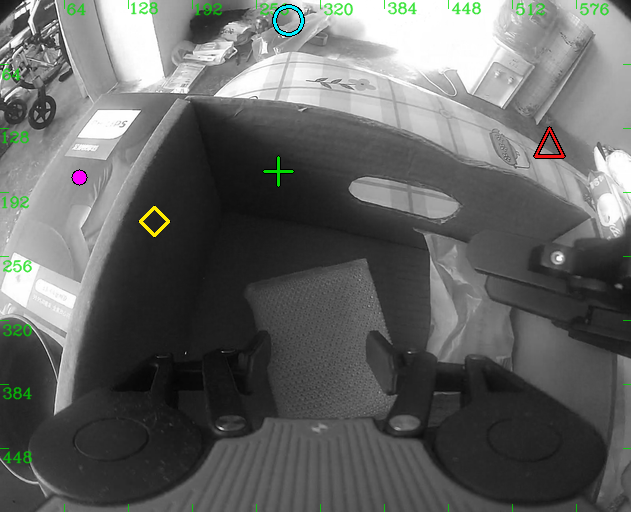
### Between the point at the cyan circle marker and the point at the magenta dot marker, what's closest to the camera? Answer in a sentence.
Of the point at the cyan circle marker and the point at the magenta dot marker, the lower depth value goes to the point at the magenta dot marker.

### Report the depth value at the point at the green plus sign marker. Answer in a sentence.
The distance from the camera to the point at the green plus sign marker is 17.1 cm.

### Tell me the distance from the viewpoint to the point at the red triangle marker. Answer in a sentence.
The distance from the camera to the point at the red triangle marker is 118.5 cm.

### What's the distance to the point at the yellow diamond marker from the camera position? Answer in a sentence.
The distance from the camera to the point at the yellow diamond marker is 12.0 cm.

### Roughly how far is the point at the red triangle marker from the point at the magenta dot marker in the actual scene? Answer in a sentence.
Taking depth into account, the point at the red triangle marker and the point at the magenta dot marker are 197.4 cm apart.

